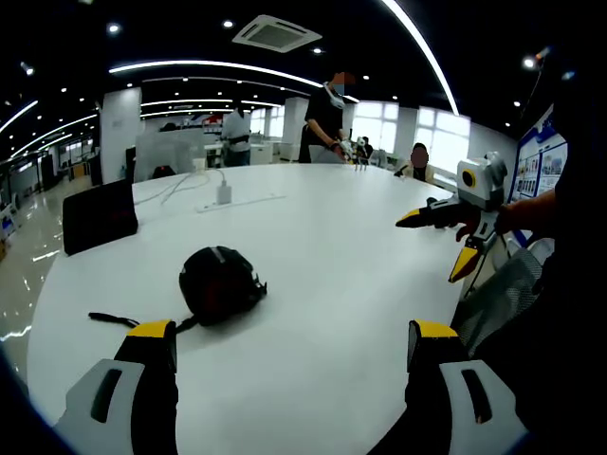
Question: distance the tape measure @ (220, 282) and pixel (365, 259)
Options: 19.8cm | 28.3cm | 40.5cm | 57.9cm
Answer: 28.3cm

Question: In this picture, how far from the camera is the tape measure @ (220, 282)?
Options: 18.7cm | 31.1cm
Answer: 18.7cm

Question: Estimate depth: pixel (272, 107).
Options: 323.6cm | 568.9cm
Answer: 568.9cm

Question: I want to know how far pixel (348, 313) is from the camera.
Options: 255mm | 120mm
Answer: 255mm

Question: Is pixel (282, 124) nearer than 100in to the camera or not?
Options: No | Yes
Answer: No

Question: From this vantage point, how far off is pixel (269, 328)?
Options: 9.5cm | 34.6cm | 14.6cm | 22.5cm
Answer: 22.5cm

